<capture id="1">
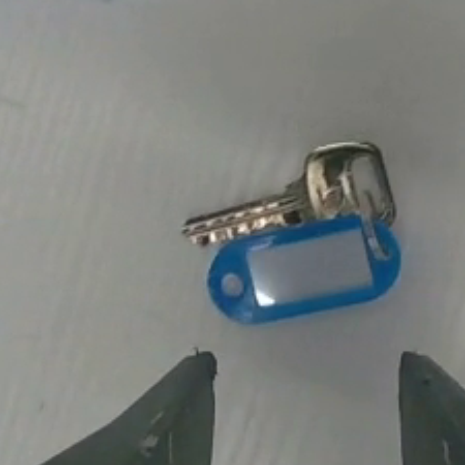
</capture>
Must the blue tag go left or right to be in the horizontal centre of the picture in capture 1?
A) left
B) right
A
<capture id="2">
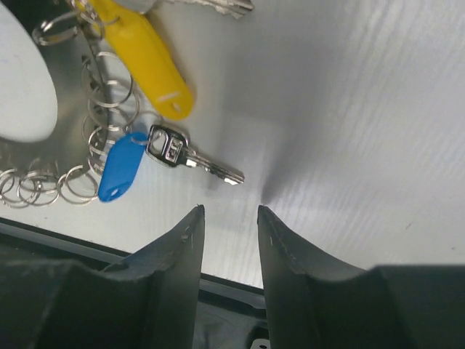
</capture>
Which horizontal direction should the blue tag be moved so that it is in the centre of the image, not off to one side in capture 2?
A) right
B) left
A
